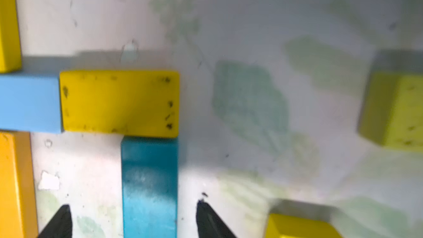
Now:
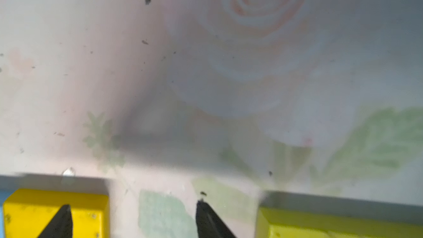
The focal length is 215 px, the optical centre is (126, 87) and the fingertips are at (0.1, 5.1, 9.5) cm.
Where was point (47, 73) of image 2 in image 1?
out of view
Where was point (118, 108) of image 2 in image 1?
out of view
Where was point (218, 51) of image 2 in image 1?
out of view
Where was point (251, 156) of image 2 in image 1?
[368, 6]
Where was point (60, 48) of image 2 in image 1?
out of view
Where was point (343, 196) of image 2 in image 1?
out of view
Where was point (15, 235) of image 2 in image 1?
[72, 112]
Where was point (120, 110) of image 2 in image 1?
out of view
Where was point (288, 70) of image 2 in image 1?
out of view
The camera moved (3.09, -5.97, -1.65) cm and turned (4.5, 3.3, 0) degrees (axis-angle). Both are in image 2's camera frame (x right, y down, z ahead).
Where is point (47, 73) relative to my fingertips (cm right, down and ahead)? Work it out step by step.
In image 1: out of view, so can't triangulate
Depth ~ 12.6 cm
Right of the camera = (x - centre x) * depth / focal length = (47 - 126) * 12.6 / 215 = -4.6 cm
Down from the camera = (y - centre y) * depth / focal length = (73 - 87) * 12.6 / 215 = -0.8 cm
Offset = (right, down, depth) - fingertips = (-4.6, -0.8, 12.6) - (0.1, 5.1, 9.5) = (-4.7, -5.9, 3.1) cm
Is that point where the fingertips would close? no
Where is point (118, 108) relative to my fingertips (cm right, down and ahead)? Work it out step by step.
In image 1: out of view, so can't triangulate
Depth ~ 12.3 cm
Right of the camera = (x - centre x) * depth / focal length = (118 - 126) * 12.3 / 215 = -0.5 cm
Down from the camera = (y - centre y) * depth / focal length = (108 - 87) * 12.3 / 215 = 1.2 cm
Offset = (right, down, depth) - fingertips = (-0.5, 1.2, 12.3) - (0.1, 5.1, 9.5) = (-0.6, -3.9, 2.8) cm
Is that point where the fingertips would close? no
